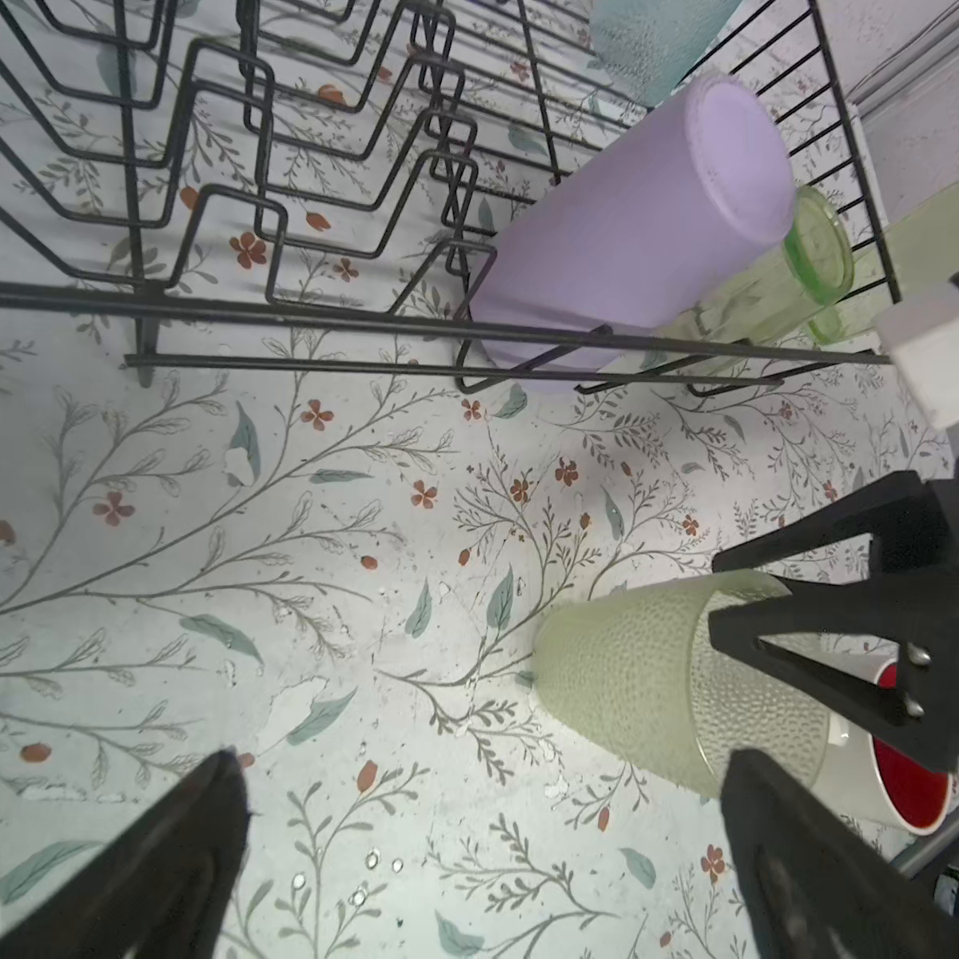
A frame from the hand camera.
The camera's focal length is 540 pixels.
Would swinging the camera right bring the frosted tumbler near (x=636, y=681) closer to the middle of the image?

Yes

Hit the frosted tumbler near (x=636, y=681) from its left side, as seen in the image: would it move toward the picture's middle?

No

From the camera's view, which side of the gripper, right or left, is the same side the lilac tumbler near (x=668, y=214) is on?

Right

